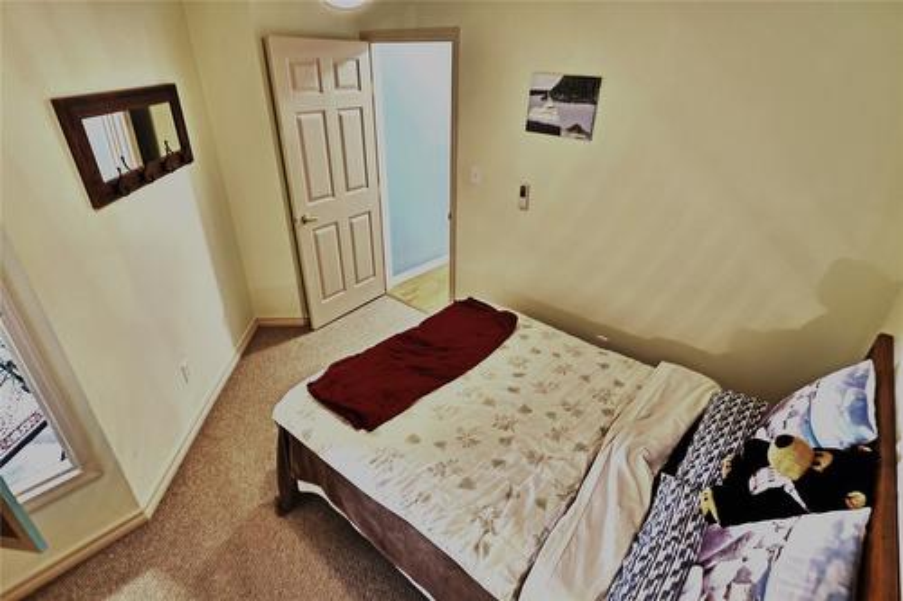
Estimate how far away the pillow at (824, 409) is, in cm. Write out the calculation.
Edges: (755, 434), (877, 433)
Real size ≈ 34.4 cm
Apparent size = √((877 − 755)² + (434 − 433)²) = 122 px
Focal length ≈ 430 px
Depth = focal length × real size ÷ apparent size = 430 × 34.4 ÷ 122 = 121.2 cm
